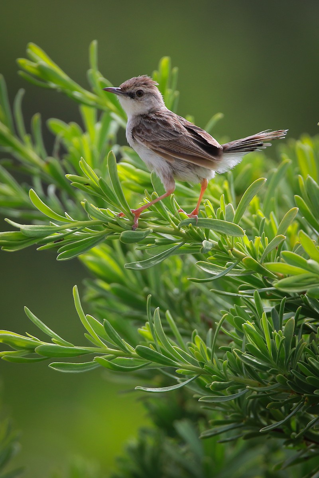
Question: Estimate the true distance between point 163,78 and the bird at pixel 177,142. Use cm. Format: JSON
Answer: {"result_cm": 4}

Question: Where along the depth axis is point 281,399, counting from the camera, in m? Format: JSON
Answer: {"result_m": 0.26}

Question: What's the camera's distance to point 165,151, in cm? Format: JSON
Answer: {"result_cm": 38}

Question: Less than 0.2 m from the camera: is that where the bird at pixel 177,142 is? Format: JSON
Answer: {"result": false}

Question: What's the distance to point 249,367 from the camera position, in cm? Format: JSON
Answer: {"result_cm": 26}

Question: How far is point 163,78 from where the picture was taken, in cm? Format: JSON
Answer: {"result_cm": 36}

